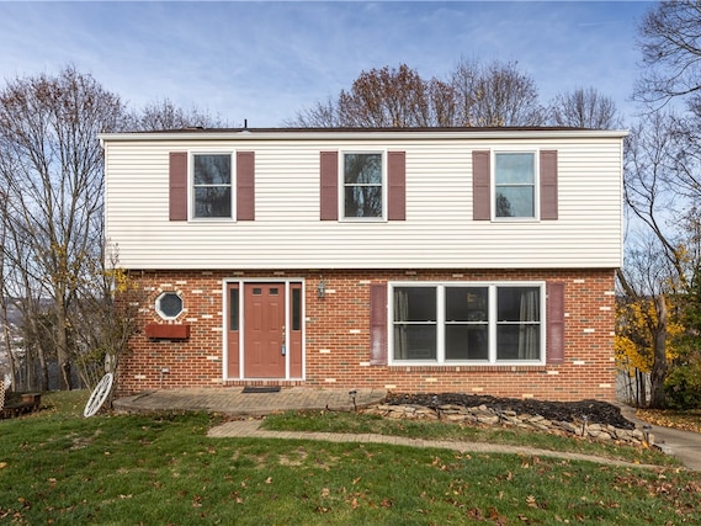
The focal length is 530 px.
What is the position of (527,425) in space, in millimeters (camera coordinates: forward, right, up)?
(8889, 2967, -2722)

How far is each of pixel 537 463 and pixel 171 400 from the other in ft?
20.8

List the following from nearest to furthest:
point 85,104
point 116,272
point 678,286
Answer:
point 116,272
point 678,286
point 85,104

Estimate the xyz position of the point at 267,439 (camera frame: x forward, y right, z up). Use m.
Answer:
(7.40, -1.17, -2.48)

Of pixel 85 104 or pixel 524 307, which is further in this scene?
pixel 85 104

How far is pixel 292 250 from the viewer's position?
35.1 ft

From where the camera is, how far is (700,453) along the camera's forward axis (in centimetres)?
879

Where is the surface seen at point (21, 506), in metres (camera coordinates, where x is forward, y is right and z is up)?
(5.05, -3.20, -2.37)

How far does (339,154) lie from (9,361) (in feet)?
78.6

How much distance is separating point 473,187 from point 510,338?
3.18m

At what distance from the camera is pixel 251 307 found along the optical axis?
10871mm

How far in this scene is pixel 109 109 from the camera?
2261cm

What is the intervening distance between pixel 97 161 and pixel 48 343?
8.57 m

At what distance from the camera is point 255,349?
35.5 feet

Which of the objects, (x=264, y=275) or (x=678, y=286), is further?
(x=678, y=286)

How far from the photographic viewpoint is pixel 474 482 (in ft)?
19.9

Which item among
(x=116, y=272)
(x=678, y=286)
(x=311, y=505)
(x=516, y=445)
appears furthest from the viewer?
(x=678, y=286)

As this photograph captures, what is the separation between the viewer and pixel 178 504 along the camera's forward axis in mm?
5143

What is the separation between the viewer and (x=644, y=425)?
9218 millimetres

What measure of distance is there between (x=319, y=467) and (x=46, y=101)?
21.6 m

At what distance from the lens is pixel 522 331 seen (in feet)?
35.8

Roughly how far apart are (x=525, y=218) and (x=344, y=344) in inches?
177

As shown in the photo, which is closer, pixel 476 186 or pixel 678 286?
pixel 476 186
